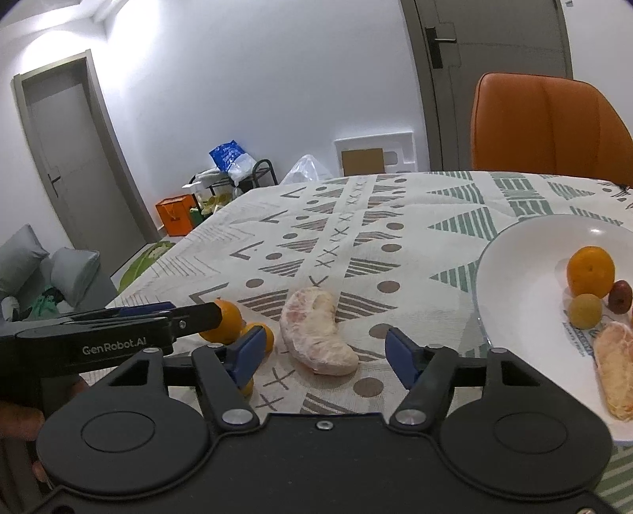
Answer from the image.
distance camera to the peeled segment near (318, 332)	204 mm
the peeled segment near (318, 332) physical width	40 mm
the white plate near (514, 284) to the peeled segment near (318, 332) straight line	150 mm
